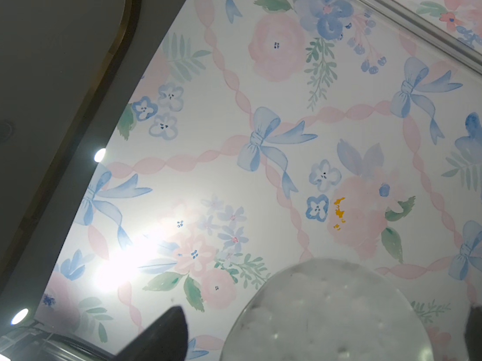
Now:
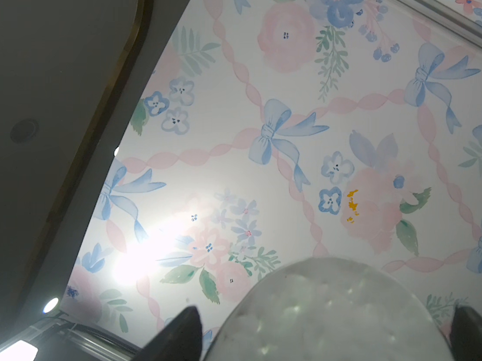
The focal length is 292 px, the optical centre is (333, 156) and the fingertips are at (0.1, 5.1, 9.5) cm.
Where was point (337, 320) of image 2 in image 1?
[335, 311]
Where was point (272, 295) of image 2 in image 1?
[279, 291]
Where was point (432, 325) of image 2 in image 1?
[413, 314]
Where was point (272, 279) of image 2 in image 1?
[279, 278]
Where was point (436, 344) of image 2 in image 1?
[416, 327]
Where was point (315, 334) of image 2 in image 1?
[317, 322]
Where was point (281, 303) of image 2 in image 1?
[288, 298]
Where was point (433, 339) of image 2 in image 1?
[412, 323]
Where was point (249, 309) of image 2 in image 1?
[261, 302]
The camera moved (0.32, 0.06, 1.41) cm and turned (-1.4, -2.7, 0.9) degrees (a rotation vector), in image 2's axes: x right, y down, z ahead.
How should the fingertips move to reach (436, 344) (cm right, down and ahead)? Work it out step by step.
Same point in image 1: (416, 327)
Lens distortion: small, but non-square pixels can throw off triangulation
Estimated depth ≈ 8.2 cm
Right of the camera ≈ 2.9 cm
Down from the camera ≈ 5.0 cm
Offset = (right, down, depth) − fingertips = (2.9, 5.0, 8.2) − (0.1, 5.1, 9.5) = (2.8, -0.1, -1.3) cm
Between the fingers? maybe
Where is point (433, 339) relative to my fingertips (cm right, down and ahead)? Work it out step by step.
Same point in image 1: (412, 323)
Lens distortion: small
Corrected for the turn = (412, 323) rotated by (1.4, 2.7, -0.9) degrees = (428, 315)
Shift in y = 315 − 339 = -24 px
Pixels from centre = 315 − 156 = 159 px
Depth = (focal length × move down − pixels from centre × move ahead) ÷ shift = (292 × 0.06 − 159 × 1.41) ÷ (-24) = (17.52 − 224.19) ÷ (-24) = -206.67 ÷ (-24) = 8.6 cm
Right of the camera ≈ 2.9 cm
Down from the camera ≈ 5.0 cm
Offset = (right, down, depth) − fingertips = (2.9, 5.0, 8.6) − (0.1, 5.1, 9.5) = (2.8, -0.1, -0.9) cm
Between the fingers? maybe
